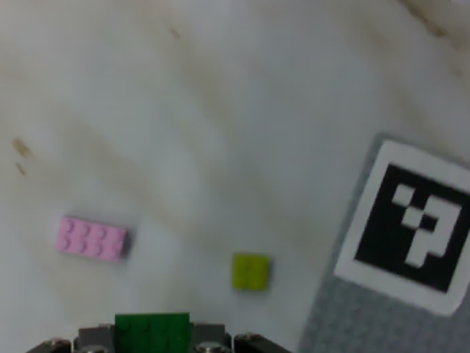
required jaw opening for the green brick at (249, 266) (inches): 0.7
viewer distance to the pink brick at (91, 239) (inches): 11.8
Euclidean distance the pink brick at (91, 239) to the green brick at (249, 266) (inches): 3.2
the green brick at (249, 266) range from camera (inches): 12.1
